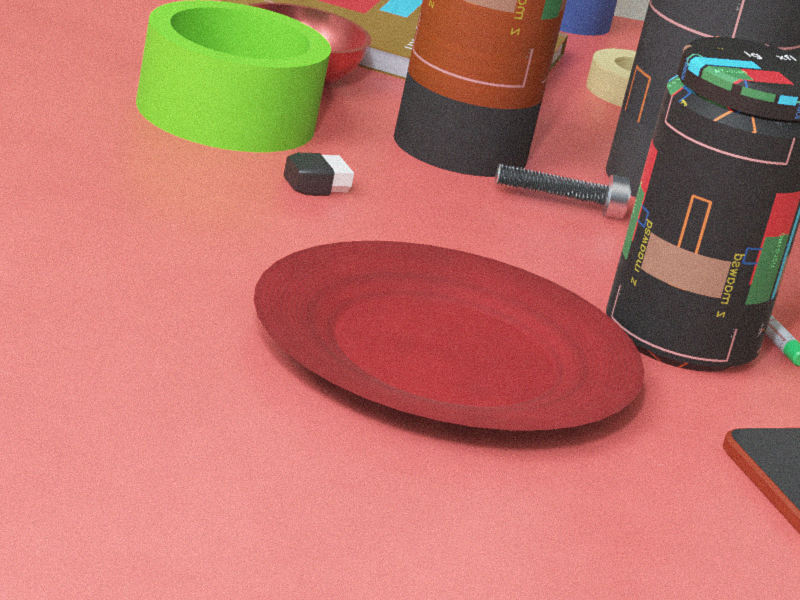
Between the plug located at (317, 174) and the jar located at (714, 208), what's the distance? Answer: ~8.8 inches
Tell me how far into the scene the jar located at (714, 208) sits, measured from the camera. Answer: ~36.6 inches
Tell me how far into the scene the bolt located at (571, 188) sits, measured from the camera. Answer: ~43.7 inches
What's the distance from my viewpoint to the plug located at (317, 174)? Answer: ~41.6 inches
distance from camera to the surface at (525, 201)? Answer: ~43.9 inches
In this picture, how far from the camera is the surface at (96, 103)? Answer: ~44.0 inches
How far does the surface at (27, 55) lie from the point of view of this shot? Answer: ~45.7 inches
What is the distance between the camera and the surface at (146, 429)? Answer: ~32.2 inches
